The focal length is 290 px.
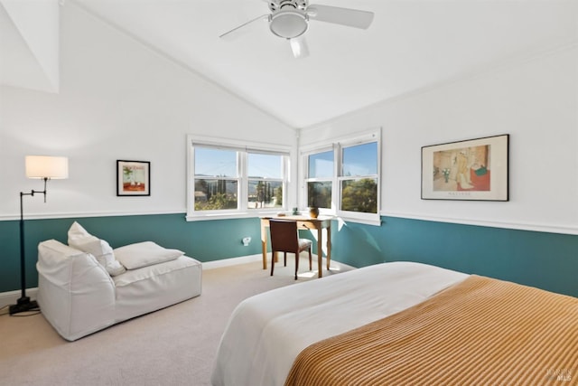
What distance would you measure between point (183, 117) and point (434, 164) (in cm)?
329

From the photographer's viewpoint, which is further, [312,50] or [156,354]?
[312,50]

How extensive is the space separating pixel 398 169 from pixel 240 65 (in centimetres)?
238

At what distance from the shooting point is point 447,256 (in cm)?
299

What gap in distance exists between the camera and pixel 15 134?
3008 mm

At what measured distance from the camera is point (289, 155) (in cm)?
506

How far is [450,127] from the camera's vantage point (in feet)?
9.73

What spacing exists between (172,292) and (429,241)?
2789 millimetres

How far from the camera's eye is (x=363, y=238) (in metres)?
3.89

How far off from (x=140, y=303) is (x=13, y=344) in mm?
882

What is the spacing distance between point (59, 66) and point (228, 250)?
10.1 ft

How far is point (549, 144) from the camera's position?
2318 mm

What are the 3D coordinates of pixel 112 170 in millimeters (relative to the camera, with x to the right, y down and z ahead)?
(-2194, -281, 3551)

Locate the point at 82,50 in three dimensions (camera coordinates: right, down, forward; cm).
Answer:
(-241, -167, 334)

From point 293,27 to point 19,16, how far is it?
1.81 metres

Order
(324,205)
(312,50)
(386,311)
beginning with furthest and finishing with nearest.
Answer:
(324,205) → (312,50) → (386,311)

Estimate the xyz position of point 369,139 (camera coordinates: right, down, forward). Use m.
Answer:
(1.09, -0.72, 3.86)

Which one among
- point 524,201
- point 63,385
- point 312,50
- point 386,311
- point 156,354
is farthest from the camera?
point 312,50

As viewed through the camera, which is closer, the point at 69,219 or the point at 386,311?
the point at 386,311

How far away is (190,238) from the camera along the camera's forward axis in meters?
4.09

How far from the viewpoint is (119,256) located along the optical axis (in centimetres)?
297

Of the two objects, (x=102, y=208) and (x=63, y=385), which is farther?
(x=102, y=208)

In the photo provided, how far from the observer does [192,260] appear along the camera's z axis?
3.21 metres
